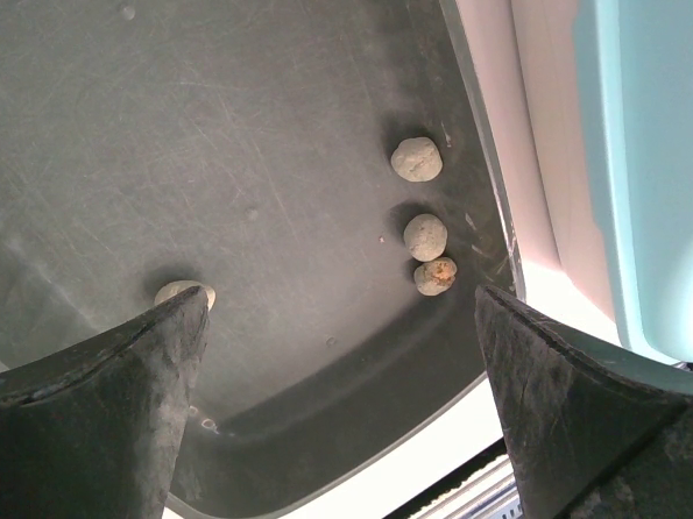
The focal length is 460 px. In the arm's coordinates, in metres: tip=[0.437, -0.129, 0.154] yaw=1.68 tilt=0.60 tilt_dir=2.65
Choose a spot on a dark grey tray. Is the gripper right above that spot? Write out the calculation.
Dark grey tray: at (203, 112)
Spot straight below the gripper: (260, 189)
Offset right in the image: about -0.026 m
Offset up in the image: about 0.046 m
Image right, in the arm's axes = (cos(yaw), sin(yaw)) = (cos(1.68), sin(1.68)) = (-0.109, 0.994)
Image up, in the arm's axes = (-sin(yaw), cos(yaw)) = (-0.994, -0.109)
Move = offset right * image right + offset up * image up = -0.026 * (-0.109, 0.994) + 0.046 * (-0.994, -0.109) = (-0.043, -0.031) m
Goal = tip + move = (0.437, -0.129) + (-0.043, -0.031) = (0.394, -0.160) m
Distance to move = sqrt((-0.043)^2 + (-0.031)^2) = 0.053 m
Lined up (within 0.02 m)? 0.053 >= 0.02, so no
